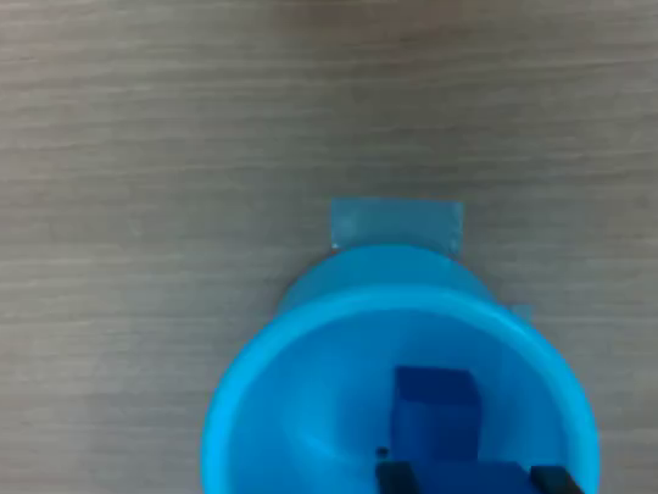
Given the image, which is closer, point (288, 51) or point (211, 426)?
point (211, 426)

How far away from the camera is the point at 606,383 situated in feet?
0.854

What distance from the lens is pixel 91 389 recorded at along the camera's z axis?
0.889 feet

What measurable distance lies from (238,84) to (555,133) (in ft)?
0.336

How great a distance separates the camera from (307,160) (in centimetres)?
24.5

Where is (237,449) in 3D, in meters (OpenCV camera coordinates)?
(-0.026, 0.056, 0.207)

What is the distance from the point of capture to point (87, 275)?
0.259 metres

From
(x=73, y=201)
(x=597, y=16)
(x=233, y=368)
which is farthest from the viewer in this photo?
(x=73, y=201)

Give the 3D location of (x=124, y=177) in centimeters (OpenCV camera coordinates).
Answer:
(-6.8, -2.3, 25.0)

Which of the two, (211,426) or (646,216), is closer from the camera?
(211,426)

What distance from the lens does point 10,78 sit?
24.3 centimetres

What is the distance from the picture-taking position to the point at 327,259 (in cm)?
25.1

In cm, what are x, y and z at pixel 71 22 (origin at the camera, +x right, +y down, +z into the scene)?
(-8.2, -7.1, 23.8)

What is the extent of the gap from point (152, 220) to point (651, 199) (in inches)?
6.46

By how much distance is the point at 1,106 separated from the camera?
245 mm

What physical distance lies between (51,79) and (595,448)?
195 millimetres

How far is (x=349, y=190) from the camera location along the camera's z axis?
24.7 centimetres

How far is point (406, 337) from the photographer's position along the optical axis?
0.255 m

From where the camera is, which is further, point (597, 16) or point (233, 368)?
point (597, 16)

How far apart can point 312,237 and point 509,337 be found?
3.63 inches

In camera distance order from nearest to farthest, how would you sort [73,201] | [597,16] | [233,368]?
[233,368] → [597,16] → [73,201]

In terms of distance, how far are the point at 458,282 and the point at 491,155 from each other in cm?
5.6

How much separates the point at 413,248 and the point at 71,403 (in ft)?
0.451
